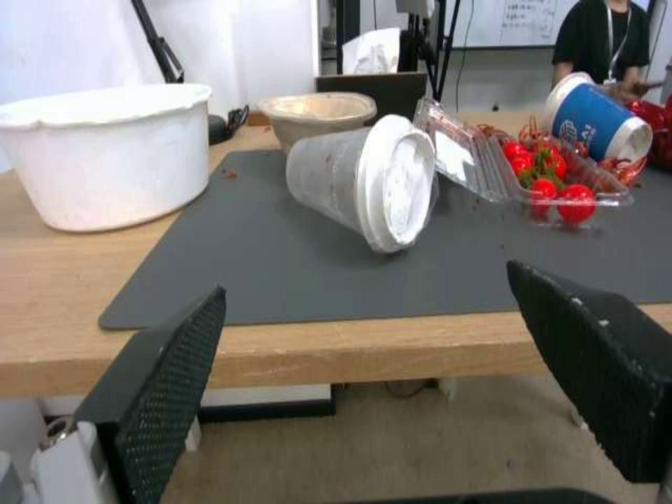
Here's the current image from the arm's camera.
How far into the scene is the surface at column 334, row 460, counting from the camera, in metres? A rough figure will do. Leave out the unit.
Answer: 1.02
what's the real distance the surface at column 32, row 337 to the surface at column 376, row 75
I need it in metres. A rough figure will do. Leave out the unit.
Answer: 0.61
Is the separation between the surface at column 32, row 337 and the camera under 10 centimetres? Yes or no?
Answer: No.
